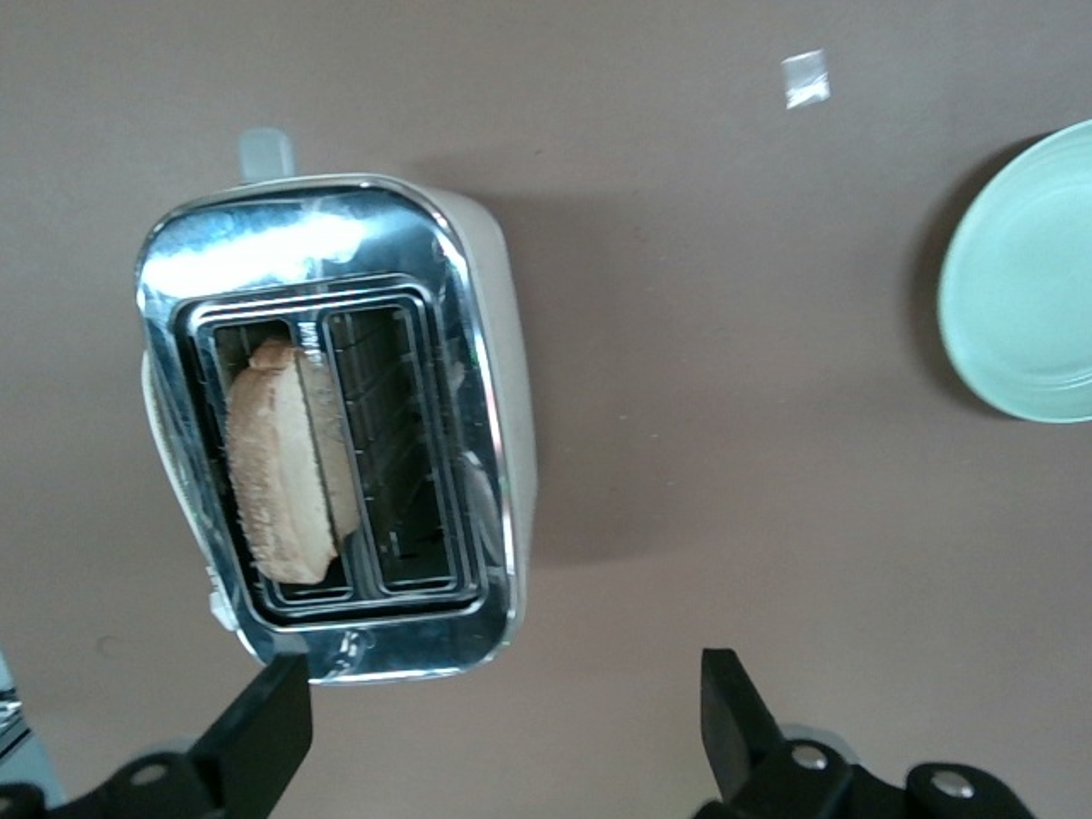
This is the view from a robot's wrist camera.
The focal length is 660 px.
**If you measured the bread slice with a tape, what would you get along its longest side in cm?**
about 10.7 cm

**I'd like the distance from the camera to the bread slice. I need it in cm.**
about 26.9 cm

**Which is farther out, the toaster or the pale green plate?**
the pale green plate

